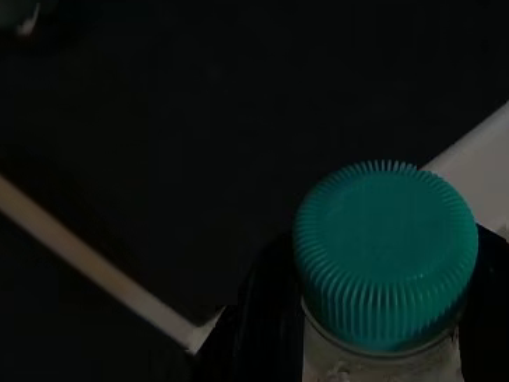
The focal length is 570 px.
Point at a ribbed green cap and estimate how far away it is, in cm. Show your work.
Pixel: (385, 232)
Edge pixels: (385, 161), (385, 351)
Apparent size = 351 - 161 = 190 px
True size ≈ 3.0 cm
Distance from the camera = focal length × true size / apparent size = 570 × 3.0 / 190 = 9.0 cm
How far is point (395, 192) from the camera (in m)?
0.091
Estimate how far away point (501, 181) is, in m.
0.648
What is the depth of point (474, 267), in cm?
8.8
